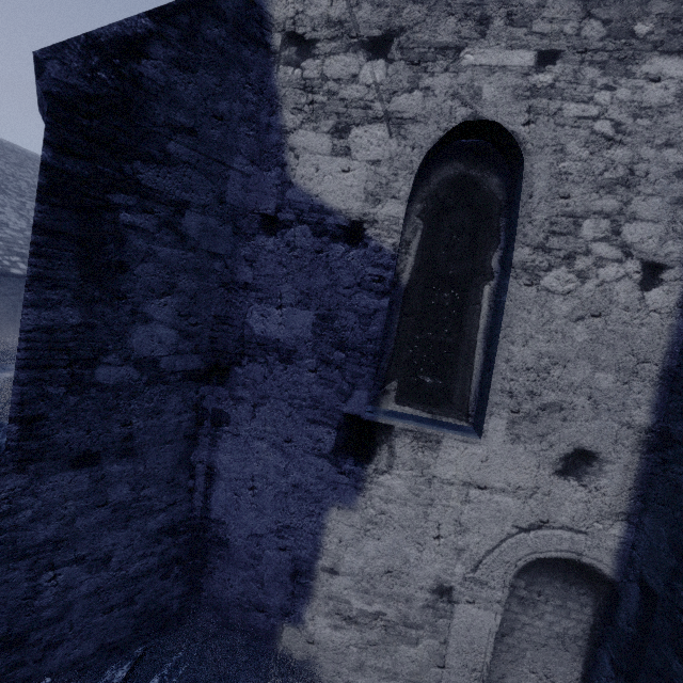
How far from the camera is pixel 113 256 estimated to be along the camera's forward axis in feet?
8.43

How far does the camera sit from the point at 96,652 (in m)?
3.02

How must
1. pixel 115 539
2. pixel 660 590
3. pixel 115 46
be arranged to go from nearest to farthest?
pixel 115 46 → pixel 660 590 → pixel 115 539

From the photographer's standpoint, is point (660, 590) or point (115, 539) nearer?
point (660, 590)

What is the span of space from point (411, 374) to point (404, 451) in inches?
28.9

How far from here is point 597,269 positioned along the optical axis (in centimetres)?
272

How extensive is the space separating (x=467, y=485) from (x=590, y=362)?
144 centimetres

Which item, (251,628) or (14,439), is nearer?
(14,439)

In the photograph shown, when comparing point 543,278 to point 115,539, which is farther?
point 115,539

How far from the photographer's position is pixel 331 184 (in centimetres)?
299

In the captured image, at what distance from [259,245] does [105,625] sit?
366 centimetres

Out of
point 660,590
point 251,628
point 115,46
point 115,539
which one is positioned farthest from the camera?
point 251,628

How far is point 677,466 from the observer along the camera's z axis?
2.53 meters

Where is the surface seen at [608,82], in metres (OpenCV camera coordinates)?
(2.04, -1.98, 2.61)

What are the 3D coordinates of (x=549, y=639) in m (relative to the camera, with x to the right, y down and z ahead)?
(1.82, 2.62, 3.00)

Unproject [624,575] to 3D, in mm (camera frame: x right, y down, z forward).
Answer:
(2363, 1953, 2848)

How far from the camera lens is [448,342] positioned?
326 centimetres

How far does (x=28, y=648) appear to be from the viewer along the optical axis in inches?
106

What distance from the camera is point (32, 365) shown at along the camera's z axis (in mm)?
2369

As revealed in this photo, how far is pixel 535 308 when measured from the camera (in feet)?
9.22

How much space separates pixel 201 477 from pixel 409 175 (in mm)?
3426

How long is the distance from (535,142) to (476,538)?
3.36 meters

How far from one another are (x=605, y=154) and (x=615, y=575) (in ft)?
11.3
